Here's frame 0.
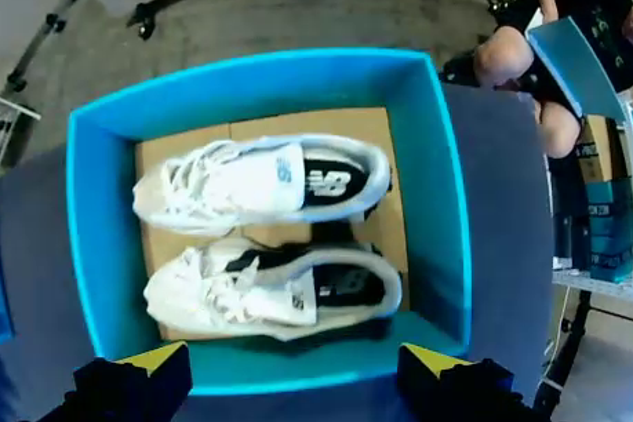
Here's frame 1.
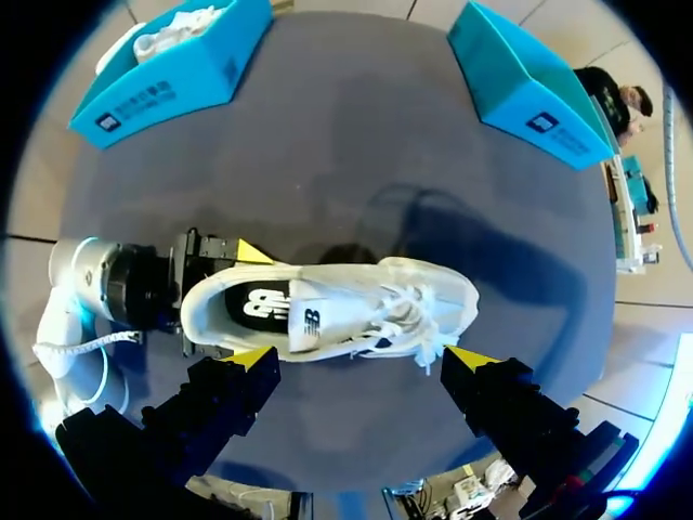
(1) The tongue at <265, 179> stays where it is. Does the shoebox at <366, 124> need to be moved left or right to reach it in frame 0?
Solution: left
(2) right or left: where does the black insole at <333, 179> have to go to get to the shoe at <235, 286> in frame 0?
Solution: left
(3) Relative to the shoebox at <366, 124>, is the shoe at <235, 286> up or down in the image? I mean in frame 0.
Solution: down
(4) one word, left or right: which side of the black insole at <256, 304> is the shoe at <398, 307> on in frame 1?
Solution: right
